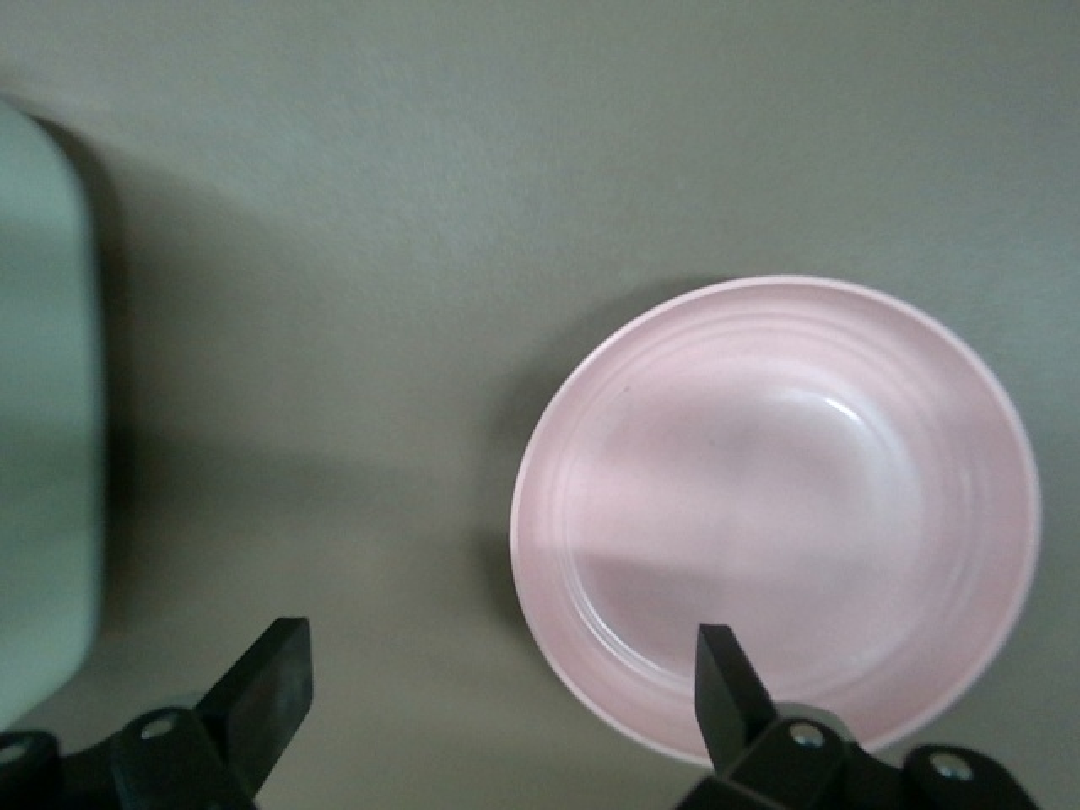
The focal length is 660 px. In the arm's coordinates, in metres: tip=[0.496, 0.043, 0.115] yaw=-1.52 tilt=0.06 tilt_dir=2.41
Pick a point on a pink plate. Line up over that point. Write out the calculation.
Pink plate: at (782, 459)
Going straight down, the gripper lands at: (530, 533)
Error right in the image ≈ 0.104 m
Error up in the image ≈ 0.027 m
Image right, in the arm's axes = (cos(yaw), sin(yaw)) = (cos(-1.52), sin(-1.52)) = (0.051, -0.999)
Image up, in the arm's axes = (-sin(yaw), cos(yaw)) = (0.999, 0.051)
Move = error right · image right + error up · image up = 0.104 · (0.051, -0.999) + 0.027 · (0.999, 0.051) = (0.032, -0.103) m
Goal = tip + move = (0.496, 0.043) + (0.032, -0.103) = (0.528, -0.060) m
Length of the move = √(0.032² + (-0.103)²) = 0.108 m
Already lined up (within 0.02 m)? 0.108 ≥ 0.02, so no
